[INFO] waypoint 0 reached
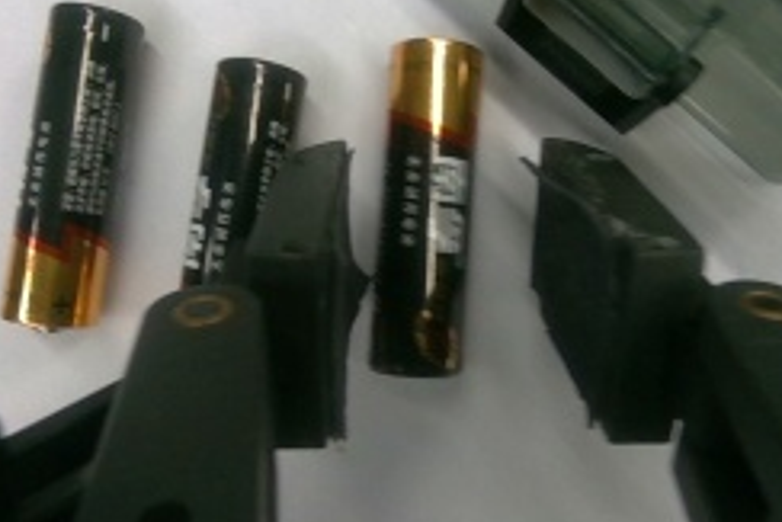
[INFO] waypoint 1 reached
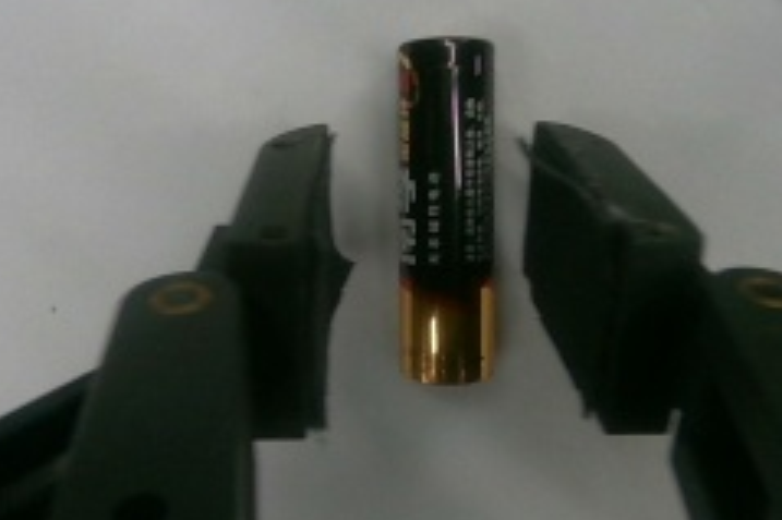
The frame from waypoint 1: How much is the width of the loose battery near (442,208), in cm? 1.3 cm
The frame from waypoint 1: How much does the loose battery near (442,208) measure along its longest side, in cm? 4.9 cm
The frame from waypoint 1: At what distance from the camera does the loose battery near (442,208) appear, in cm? 10.0 cm
